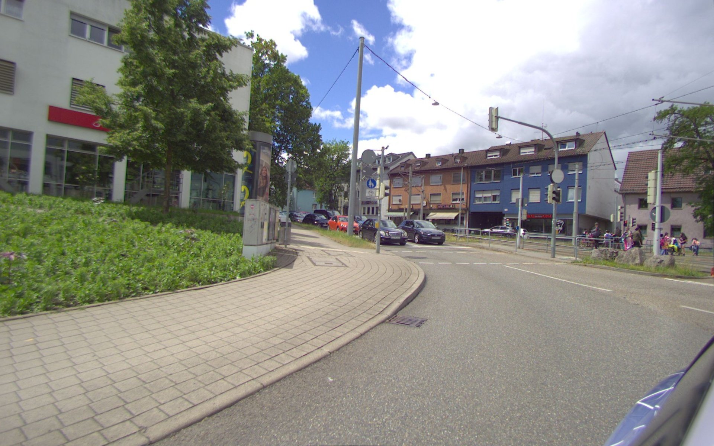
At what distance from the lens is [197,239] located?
9.79 m

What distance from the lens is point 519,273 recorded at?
10.6m

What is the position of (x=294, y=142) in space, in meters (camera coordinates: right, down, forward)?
(-5.76, -7.38, 37.03)

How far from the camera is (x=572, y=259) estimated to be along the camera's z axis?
14570 mm

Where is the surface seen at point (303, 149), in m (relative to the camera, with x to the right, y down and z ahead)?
(-5.33, -7.22, 40.18)

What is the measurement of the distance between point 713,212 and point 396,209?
38.2 meters

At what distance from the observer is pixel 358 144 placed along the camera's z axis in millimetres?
19923

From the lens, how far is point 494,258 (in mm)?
14583

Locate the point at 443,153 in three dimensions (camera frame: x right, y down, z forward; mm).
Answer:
(15073, -10357, 61116)

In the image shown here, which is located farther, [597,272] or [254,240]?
[597,272]

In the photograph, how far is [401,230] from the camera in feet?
67.2

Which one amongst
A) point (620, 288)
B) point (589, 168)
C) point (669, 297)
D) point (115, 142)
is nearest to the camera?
point (669, 297)

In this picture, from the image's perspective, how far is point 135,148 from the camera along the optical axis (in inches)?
534

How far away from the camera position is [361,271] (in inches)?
354

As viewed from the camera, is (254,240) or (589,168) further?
(589,168)

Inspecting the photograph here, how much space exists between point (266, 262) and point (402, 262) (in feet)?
14.5

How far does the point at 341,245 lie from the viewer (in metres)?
16.1

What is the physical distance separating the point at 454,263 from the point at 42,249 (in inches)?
431

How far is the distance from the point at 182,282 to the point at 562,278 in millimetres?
9339

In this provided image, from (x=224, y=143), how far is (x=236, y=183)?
44.2ft

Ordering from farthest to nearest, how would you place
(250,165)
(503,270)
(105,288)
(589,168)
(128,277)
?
1. (589,168)
2. (250,165)
3. (503,270)
4. (128,277)
5. (105,288)

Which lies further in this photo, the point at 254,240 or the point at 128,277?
the point at 254,240

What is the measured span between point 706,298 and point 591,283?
214cm
